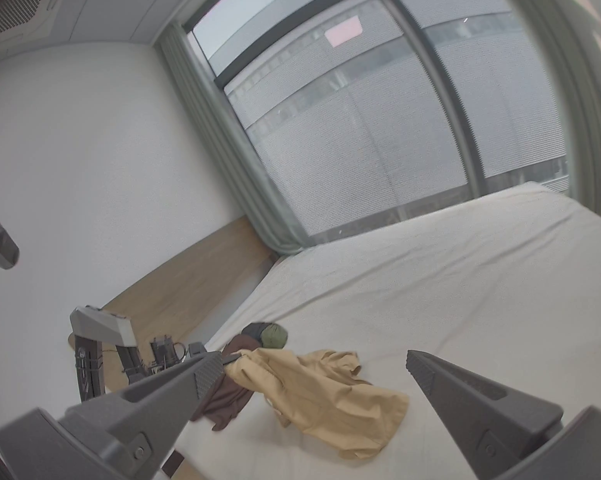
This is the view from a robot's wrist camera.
Query: Could you estimate how far the spot at x=248, y=430 is from the camera in centimetres?
Result: 41
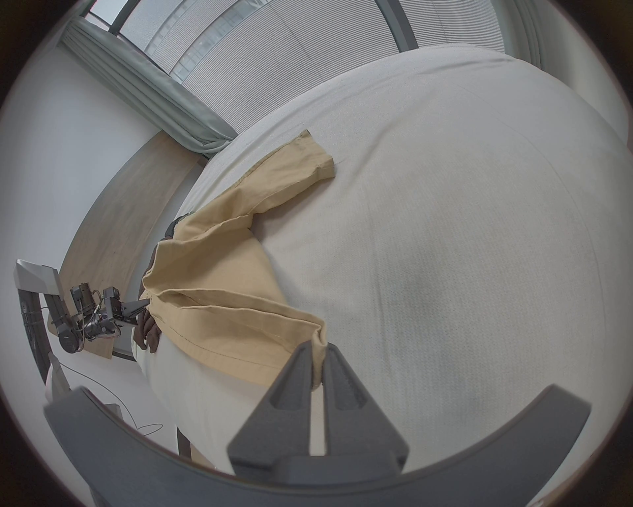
Query: Could you estimate how far the spot at x=362, y=294 is from the camera in centimetres?
Result: 13
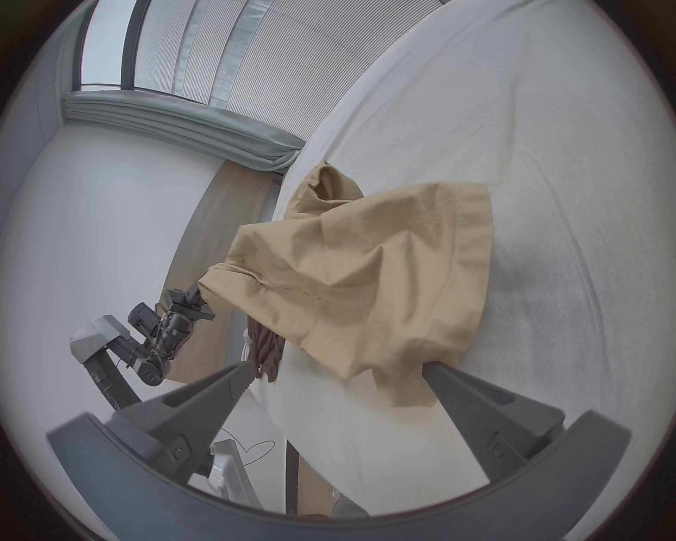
Query: Could you estimate how far the spot at x=316, y=240 is from the camera in centimetres?
Result: 16
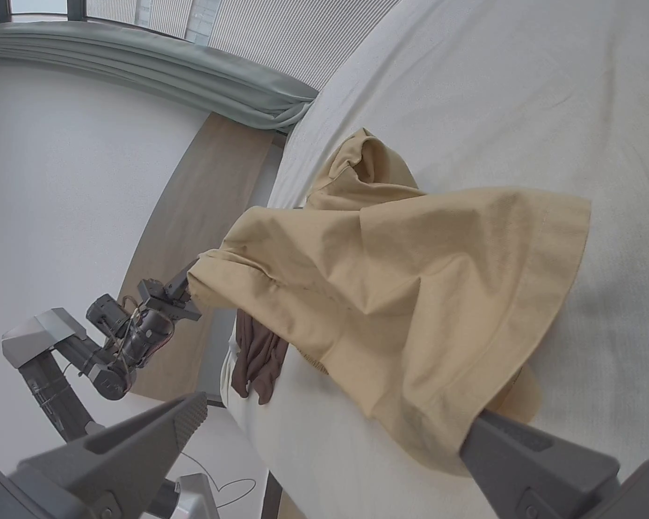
Query: Could you estimate how far the spot at x=255, y=148 is from the camera in centimetres?
Result: 123
